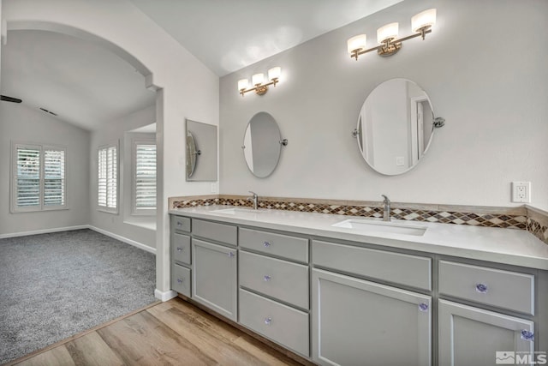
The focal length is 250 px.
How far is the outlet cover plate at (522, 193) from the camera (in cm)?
143.7
